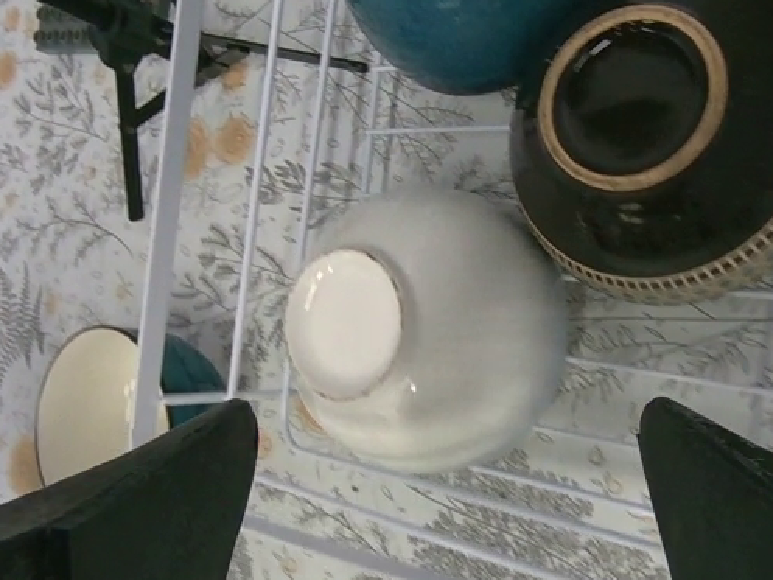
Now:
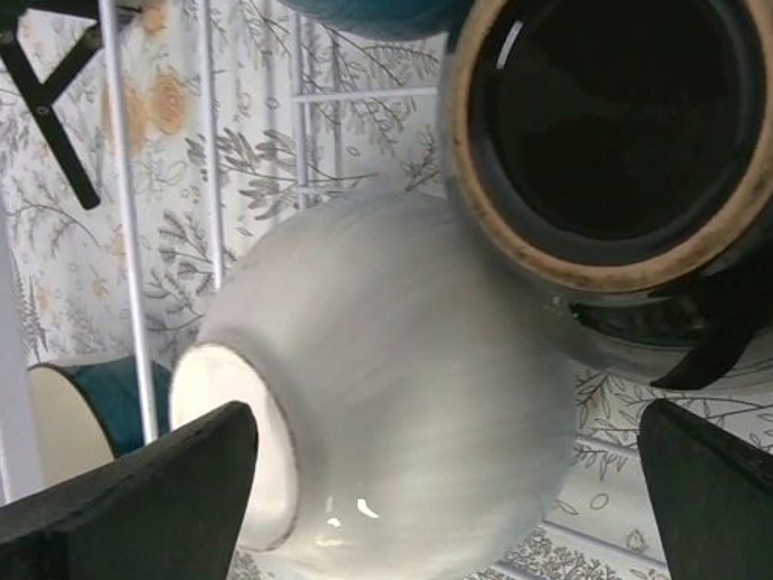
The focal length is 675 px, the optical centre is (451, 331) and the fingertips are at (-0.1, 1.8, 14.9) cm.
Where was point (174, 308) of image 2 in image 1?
[204, 305]
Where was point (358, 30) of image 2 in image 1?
[436, 84]
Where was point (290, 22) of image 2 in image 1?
[359, 87]
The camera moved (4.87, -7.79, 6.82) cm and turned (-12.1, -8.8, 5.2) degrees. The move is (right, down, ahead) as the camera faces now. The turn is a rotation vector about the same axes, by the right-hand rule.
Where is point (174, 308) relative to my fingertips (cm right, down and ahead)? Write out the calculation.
In image 1: (204, 305)
Lens distortion: small
Corrected for the turn = (204, 305) rotated by (12.1, 8.8, -5.2) degrees = (304, 181)
Shift in x = 304 - 174 = 130 px
Pixels from centre = 304 - 451 = -147 px
Depth = (focal length * move right - pixels from centre * move ahead) / shift = (675 * 4.87 - (-147) * 6.82) / 130 = (3287.25 - (-1002.54)) / 130 = 4289.79 / 130 = 33.0 cm
Right of the camera = (x - centre x) * depth / focal length = (174 - 451) * 33.0 / 675 = -13.5 cm
Down from the camera = (y - centre y) * depth / focal length = (308 - 331) * 33.0 / 675 = -1.1 cm
Offset = (right, down, depth) - fingertips = (-13.5, -1.1, 33.0) - (-0.1, 1.8, 14.9) = (-13.4, -2.9, 18.1) cm
Between the fingers? no
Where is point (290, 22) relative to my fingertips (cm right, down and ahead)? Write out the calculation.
In image 1: (359, 87)
Lens distortion: small
Corrected for the turn = (359, 87) rotated by (12.1, 8.8, -5.2) degrees = (429, -80)
Shift in x = 429 - 290 = 139 px
Pixels from centre = 429 - 451 = -22 px
Depth = (focal length * move right - pixels from centre * move ahead) / shift = (675 * 4.87 - (-22) * 6.82) / 139 = (3287.25 - (-150.04)) / 139 = 3437.29 / 139 = 24.7 cm
Right of the camera = (x - centre x) * depth / focal length = (290 - 451) * 24.7 / 675 = -5.9 cm
Down from the camera = (y - centre y) * depth / focal length = (22 - 331) * 24.7 / 675 = -11.3 cm
Offset = (right, down, depth) - fingertips = (-5.9, -11.3, 24.7) - (-0.1, 1.8, 14.9) = (-5.8, -13.1, 9.8) cm
Between the fingers? no
